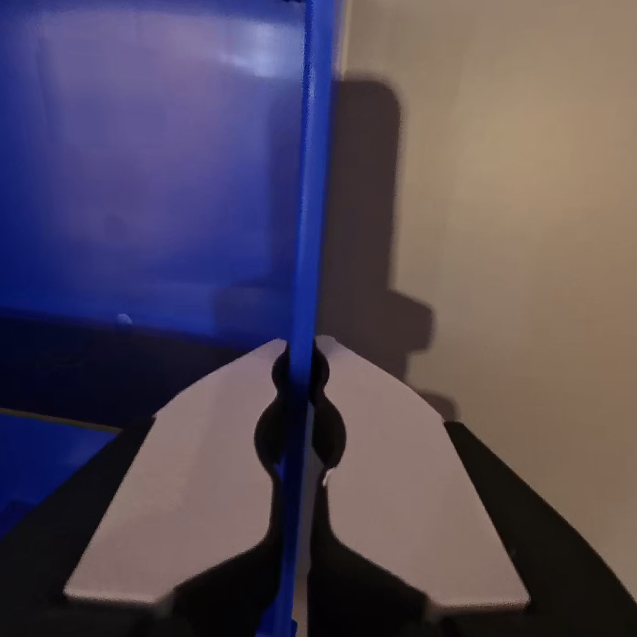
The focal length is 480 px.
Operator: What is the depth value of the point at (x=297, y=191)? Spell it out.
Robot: Nineteen centimetres
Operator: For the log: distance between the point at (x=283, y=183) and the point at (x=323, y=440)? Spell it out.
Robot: Twelve centimetres
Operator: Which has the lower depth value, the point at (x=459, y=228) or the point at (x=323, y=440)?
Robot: The point at (x=323, y=440)
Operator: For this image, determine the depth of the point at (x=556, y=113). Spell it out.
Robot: Eighteen centimetres
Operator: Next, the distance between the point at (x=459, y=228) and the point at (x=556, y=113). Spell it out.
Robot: Five centimetres
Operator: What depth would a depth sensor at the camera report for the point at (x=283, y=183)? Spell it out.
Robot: Nineteen centimetres
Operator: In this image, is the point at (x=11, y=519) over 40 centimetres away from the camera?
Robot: No
